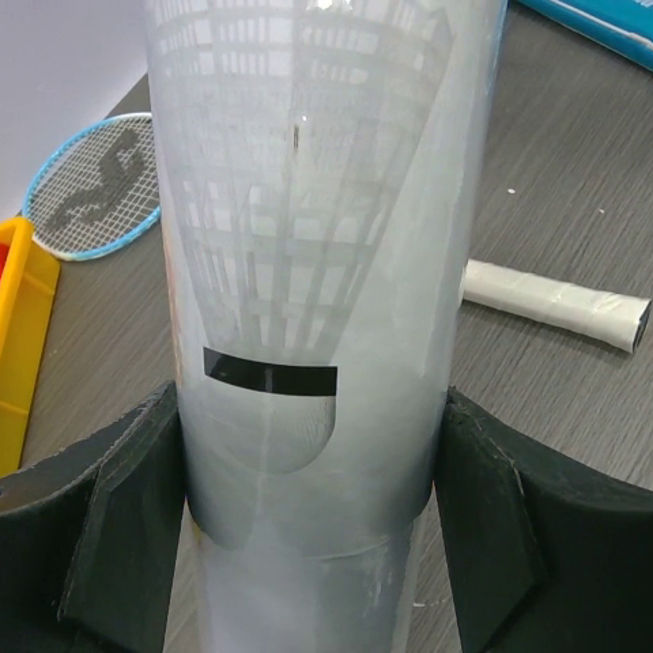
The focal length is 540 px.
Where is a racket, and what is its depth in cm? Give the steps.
Pixel: (611, 319)
Opposite edges: (549, 324), (559, 281)
Size in the image = sqrt((559 - 549)^2 + (324 - 281)^2) = 44 px
True size ≈ 2.5 cm
Distance = focal length * true size / size in the image = 540 * 2.5 / 44 = 30.7 cm
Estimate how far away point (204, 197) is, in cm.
8.8
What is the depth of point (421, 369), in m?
0.103
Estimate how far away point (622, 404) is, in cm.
29.1
